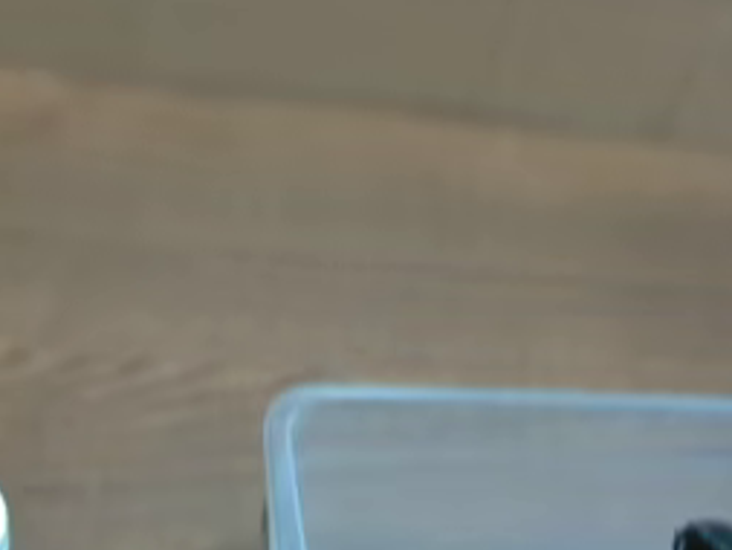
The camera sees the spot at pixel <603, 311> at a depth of 22.0 inches.
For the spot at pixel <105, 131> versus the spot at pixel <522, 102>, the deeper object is the spot at pixel <522, 102>.
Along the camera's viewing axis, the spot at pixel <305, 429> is 12.9 inches out.
